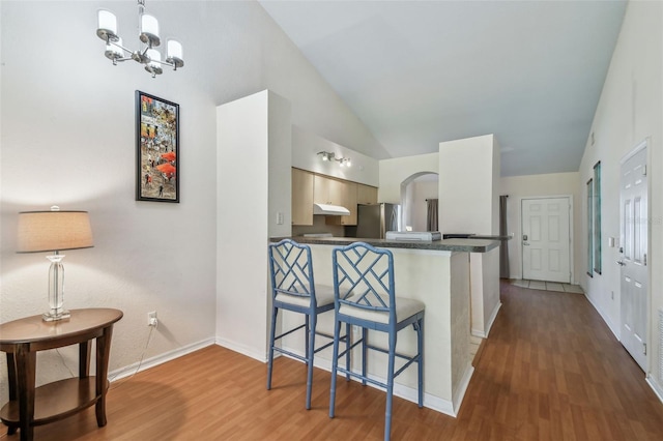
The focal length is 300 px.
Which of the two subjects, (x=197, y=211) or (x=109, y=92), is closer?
(x=109, y=92)

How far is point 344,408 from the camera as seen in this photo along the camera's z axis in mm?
2146

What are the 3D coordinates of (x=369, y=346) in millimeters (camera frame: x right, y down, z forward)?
(301, 1002, 2398)

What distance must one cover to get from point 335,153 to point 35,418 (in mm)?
3940

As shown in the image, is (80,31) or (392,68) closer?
(80,31)

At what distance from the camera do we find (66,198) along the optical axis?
2271 millimetres

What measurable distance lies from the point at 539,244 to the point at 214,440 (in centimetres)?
751

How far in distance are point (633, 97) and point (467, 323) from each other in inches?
110

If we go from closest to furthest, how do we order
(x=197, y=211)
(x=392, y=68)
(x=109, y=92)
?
(x=109, y=92)
(x=197, y=211)
(x=392, y=68)

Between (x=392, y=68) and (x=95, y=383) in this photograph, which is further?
(x=392, y=68)

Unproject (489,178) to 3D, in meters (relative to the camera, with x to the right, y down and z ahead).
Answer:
(2.05, -0.55, 3.91)

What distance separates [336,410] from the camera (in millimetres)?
2127

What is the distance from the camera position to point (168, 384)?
2.46 metres

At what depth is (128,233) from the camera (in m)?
2.63

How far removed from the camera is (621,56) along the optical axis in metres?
3.36

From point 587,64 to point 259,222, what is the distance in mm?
4558

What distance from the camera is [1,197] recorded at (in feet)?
6.57

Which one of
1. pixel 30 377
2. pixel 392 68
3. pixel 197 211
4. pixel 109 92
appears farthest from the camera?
pixel 392 68

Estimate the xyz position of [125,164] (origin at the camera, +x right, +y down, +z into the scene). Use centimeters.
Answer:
(-178, -49, 261)

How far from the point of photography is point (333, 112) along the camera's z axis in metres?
5.15

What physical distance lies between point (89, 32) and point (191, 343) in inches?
112

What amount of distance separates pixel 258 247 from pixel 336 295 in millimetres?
1164

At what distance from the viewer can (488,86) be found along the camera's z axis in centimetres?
443
